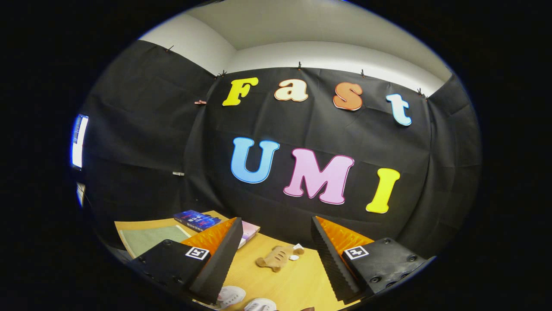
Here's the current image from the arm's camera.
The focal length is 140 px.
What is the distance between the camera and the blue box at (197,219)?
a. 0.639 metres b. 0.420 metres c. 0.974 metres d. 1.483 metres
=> a. 0.639 metres
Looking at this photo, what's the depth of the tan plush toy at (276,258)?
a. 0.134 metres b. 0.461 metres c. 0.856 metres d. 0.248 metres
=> b. 0.461 metres
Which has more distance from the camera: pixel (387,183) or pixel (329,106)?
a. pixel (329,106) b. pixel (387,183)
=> a. pixel (329,106)
